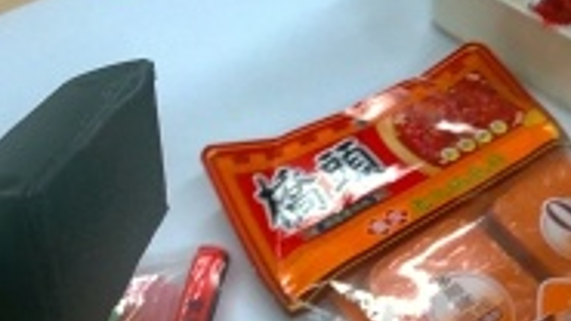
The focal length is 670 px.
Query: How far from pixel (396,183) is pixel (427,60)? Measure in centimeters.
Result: 11.0
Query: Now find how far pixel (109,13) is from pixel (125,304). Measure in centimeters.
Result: 21.8
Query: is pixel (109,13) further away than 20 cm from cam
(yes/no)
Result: yes
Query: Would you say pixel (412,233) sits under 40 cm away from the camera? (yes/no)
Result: yes
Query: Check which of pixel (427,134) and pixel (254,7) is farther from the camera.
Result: pixel (254,7)
